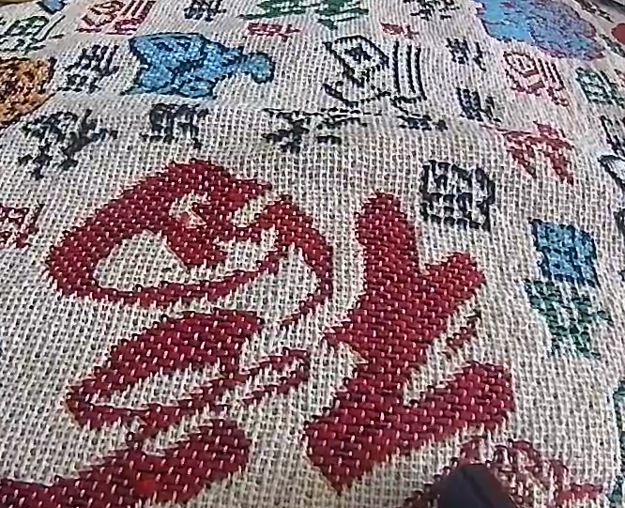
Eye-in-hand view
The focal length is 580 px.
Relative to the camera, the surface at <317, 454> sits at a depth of 11.7 cm.
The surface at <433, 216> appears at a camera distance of 17.0 cm.
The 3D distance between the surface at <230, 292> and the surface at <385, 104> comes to 10.4 cm.
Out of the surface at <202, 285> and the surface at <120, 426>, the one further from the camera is the surface at <202, 285>.
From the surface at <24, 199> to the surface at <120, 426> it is 8.2 cm.
